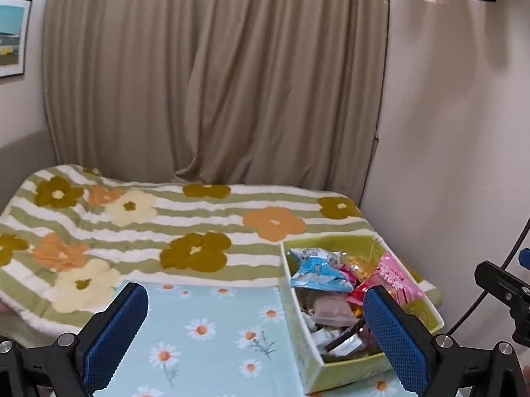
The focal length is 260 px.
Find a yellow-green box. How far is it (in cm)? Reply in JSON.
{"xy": [317, 374], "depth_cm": 32.0}
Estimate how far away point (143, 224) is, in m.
1.128
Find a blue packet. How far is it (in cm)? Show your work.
Pixel: (315, 273)
Endpoints: (320, 290), (325, 258)
Span in the image = √((325 - 320)² + (290 - 258)²) = 32 px
Real span ≈ 6.0 cm
Depth = focal length · real span / span in the image = 260 · 6.0 / 32 = 48.8 cm
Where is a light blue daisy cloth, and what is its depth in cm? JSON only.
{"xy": [204, 395], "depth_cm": 35.8}
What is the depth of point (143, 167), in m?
1.559
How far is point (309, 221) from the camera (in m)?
1.279
